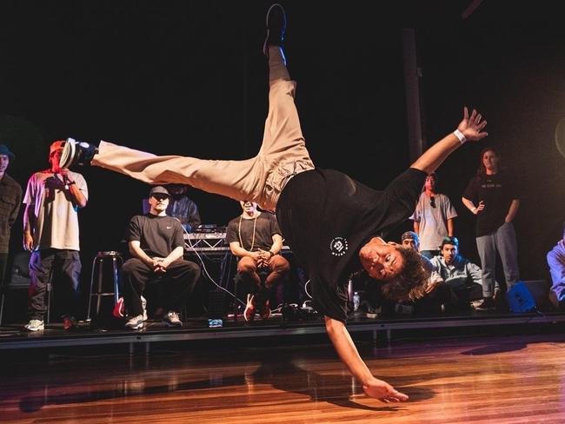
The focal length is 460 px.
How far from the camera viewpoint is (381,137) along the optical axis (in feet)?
22.7

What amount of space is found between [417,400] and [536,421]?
1.80 feet

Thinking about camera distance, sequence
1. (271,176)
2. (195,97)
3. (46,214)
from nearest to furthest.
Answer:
(271,176) < (46,214) < (195,97)

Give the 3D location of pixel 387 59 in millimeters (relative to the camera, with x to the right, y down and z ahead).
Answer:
(1574, -2293, 6926)

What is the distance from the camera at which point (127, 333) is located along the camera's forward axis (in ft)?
12.4

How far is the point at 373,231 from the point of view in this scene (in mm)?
2445

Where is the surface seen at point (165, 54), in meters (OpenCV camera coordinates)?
(-1.56, -2.11, 6.16)

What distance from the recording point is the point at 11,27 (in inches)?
223

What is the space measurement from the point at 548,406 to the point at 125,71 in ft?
19.2

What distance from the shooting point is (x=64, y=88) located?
591 centimetres

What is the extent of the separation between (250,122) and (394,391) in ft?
16.4

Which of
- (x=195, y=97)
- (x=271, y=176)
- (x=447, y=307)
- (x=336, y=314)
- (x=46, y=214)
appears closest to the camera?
(x=336, y=314)

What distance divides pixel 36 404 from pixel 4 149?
2.94 m

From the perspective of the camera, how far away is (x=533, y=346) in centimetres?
382

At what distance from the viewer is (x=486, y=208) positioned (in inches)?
215

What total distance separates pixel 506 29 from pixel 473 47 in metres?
0.48

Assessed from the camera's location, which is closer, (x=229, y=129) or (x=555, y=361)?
(x=555, y=361)

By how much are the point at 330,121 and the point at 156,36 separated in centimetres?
268

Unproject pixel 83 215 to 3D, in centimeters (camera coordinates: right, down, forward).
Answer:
(-258, 5, 598)

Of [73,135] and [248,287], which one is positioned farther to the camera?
[73,135]

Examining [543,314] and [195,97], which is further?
[195,97]

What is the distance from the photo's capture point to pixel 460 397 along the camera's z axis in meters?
2.30

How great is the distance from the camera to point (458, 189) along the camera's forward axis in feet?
22.1
